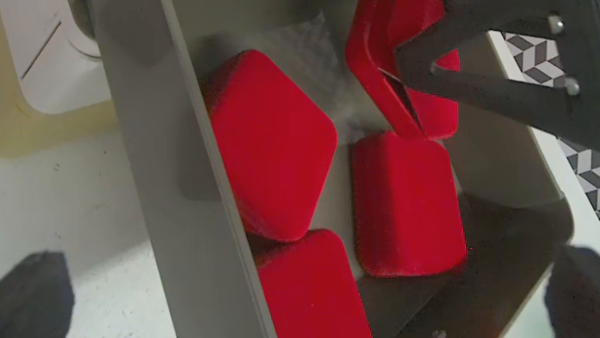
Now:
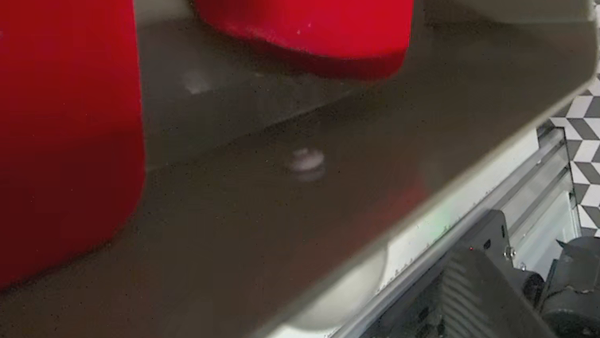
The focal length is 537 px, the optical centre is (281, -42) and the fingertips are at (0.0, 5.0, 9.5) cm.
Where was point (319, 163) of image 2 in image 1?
[445, 337]
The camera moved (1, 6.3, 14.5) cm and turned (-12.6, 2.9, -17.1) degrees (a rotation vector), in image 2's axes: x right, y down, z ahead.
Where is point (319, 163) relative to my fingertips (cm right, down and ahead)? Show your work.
Same point in image 1: (445, 337)
Lens distortion: small, but non-square pixels can throw off triangulation
Depth ~ 10.9 cm
Right of the camera ~ 0.8 cm
Down from the camera ~ 3.9 cm
From the fingertips = (right, down, depth) - fingertips = (0.8, 3.9, 10.9) - (0.0, 5.0, 9.5) = (0.8, -1.1, 1.4) cm
Between the fingers? no
